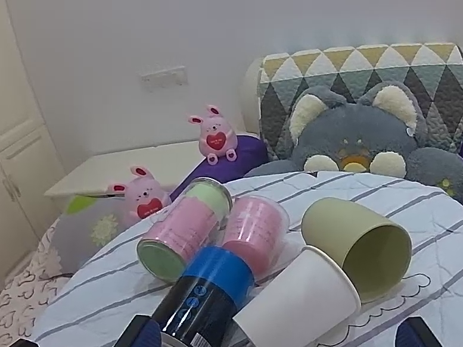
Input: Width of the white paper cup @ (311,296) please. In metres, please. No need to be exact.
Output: 0.06m
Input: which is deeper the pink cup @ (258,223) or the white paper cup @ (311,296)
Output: the pink cup
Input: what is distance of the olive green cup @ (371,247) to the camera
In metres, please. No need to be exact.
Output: 0.36m
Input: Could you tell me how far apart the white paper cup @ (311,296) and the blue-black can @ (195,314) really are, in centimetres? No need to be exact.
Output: 9cm
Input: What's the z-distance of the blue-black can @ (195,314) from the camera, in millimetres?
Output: 284mm
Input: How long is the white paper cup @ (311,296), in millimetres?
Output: 88mm
